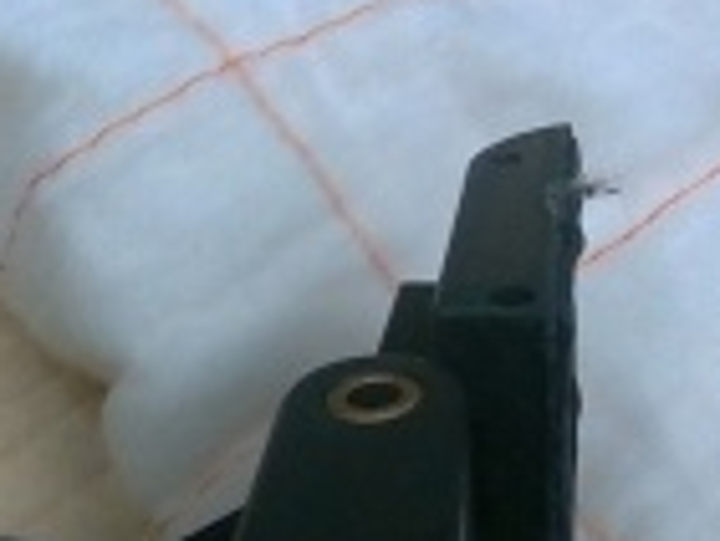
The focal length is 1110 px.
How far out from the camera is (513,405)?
0.077 m

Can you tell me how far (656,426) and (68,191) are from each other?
3.02 inches

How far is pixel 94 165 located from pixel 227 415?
0.115 ft

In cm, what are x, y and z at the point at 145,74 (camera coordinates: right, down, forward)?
(-2.6, -2.4, 14.2)

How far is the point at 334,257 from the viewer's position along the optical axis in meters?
0.140

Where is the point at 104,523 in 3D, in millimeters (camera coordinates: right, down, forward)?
(-29, 30, 143)

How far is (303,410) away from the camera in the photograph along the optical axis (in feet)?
0.240

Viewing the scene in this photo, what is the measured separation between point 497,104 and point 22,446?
0.244ft

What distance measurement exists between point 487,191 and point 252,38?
62 mm

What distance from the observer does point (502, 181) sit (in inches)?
3.66

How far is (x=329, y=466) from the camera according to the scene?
6.8cm

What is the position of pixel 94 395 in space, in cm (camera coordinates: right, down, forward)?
(-3.3, 1.6, 15.1)

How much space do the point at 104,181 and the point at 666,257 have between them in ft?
0.244

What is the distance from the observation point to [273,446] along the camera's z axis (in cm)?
7.0

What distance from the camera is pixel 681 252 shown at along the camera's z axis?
0.152 m

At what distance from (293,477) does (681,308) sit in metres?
0.092

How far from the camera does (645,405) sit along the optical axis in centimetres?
13.5

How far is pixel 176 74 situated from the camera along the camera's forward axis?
0.142 m
